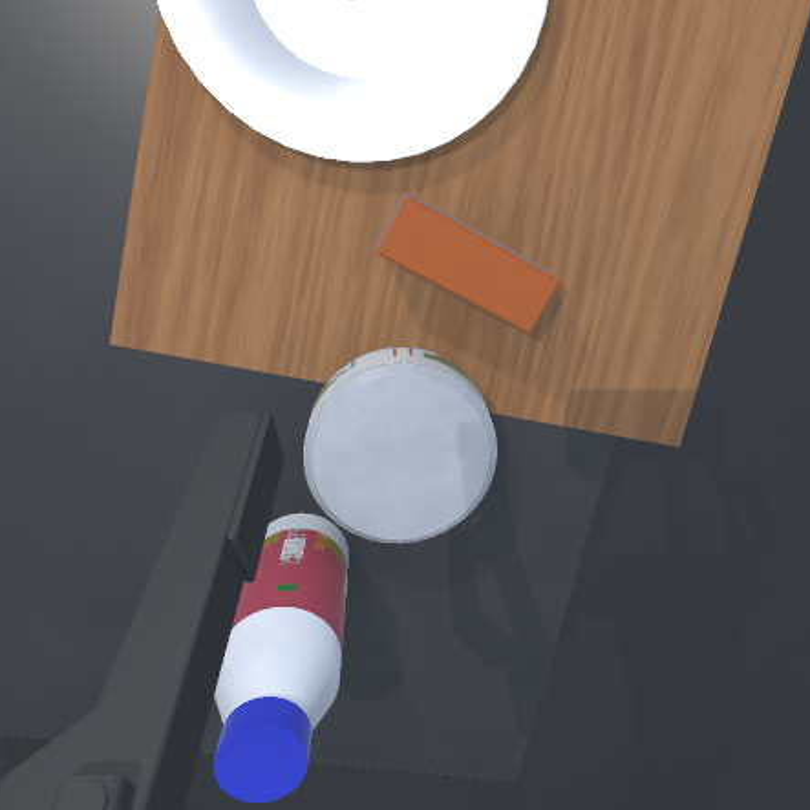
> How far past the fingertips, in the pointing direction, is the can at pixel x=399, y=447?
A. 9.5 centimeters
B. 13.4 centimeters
B
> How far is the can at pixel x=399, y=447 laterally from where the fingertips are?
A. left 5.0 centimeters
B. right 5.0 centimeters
A
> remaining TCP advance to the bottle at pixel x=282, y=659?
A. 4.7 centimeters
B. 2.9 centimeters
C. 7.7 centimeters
A
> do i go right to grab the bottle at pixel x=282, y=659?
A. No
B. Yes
A
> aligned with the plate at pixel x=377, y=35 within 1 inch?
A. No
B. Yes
A
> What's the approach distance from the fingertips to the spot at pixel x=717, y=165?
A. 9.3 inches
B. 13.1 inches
A
